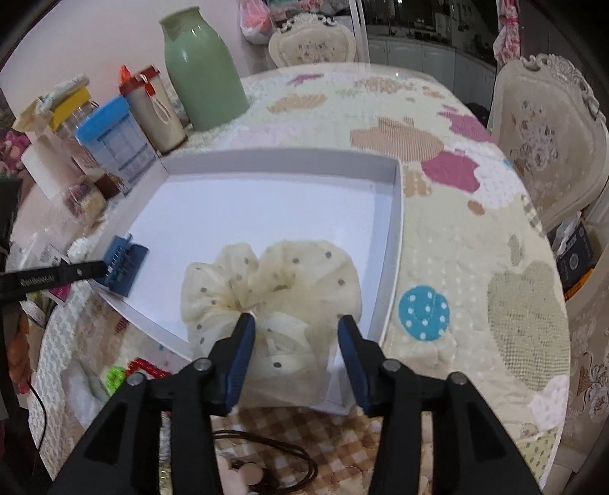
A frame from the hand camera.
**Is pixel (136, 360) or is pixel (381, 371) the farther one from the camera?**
Pixel (136, 360)

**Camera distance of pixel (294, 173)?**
24.6cm

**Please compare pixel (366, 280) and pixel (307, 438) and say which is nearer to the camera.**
Pixel (307, 438)

